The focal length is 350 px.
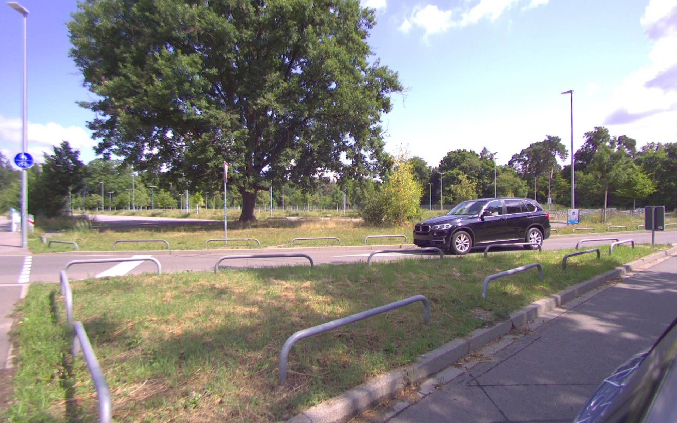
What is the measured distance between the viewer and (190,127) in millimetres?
21296

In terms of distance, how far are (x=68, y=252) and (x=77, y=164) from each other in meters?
21.3

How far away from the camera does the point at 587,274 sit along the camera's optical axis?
20.6 ft

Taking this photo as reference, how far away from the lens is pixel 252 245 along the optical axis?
12.5 meters

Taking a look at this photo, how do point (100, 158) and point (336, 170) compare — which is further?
point (336, 170)

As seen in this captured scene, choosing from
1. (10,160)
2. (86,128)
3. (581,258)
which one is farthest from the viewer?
(86,128)

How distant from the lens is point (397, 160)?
2042 centimetres

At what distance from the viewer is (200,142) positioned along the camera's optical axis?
1813 centimetres

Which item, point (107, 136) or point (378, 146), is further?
point (378, 146)

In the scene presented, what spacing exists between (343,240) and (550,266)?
8.15 meters

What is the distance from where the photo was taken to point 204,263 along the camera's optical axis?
359 inches

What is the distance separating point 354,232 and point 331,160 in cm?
620

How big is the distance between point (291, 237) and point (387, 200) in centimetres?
959

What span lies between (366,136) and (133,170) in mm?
19201

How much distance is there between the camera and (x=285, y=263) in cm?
893

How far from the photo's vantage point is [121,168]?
17.8 meters

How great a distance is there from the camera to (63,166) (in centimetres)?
2786

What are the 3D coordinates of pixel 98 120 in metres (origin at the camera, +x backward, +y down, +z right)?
(-22.20, -5.33, -14.92)

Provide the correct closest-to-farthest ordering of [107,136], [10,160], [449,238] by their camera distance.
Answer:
1. [449,238]
2. [10,160]
3. [107,136]

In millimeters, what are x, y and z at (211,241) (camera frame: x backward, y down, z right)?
(-13467, 1280, -4722)

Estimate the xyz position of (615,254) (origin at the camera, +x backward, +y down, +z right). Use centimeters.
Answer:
(-850, 110, 683)

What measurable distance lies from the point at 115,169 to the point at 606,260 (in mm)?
19820

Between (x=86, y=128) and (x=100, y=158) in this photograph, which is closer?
(x=100, y=158)
